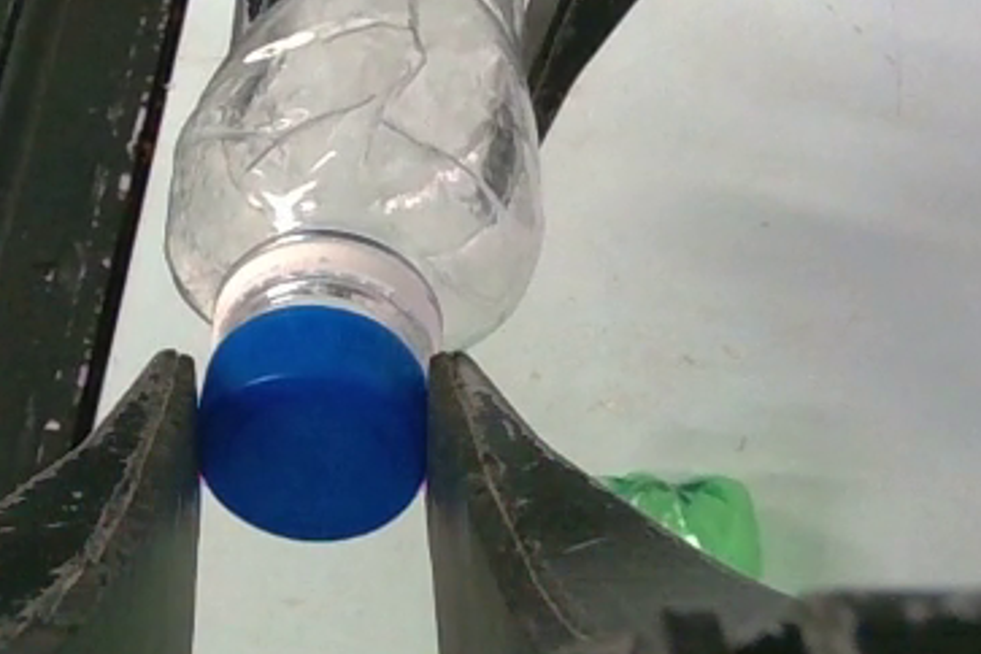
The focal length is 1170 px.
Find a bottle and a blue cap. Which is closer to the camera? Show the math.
Bottle: pixel (355, 195), depth: about 17.3 cm
Blue cap: pixel (314, 395), depth: about 13.3 cm
Comparison: 13.3 < 17.3
Closer to the camera: blue cap
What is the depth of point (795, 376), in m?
0.458
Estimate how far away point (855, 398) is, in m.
0.458
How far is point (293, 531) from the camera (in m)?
0.140
